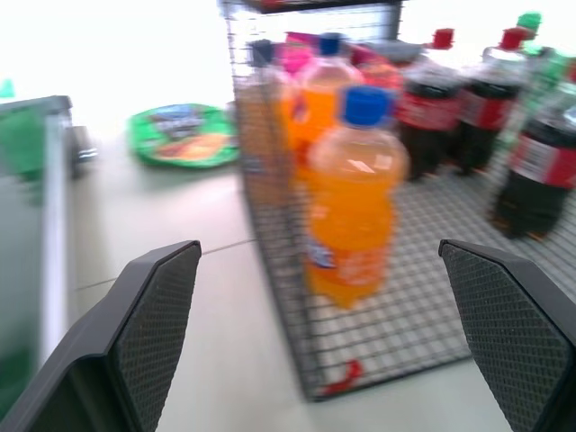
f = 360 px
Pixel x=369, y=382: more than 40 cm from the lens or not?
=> No
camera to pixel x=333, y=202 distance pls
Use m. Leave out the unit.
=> 0.221
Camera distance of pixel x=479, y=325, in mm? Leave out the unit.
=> 83
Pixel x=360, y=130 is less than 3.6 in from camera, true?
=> No
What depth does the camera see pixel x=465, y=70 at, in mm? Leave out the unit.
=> 361
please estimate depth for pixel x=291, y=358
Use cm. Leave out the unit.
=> 24.3
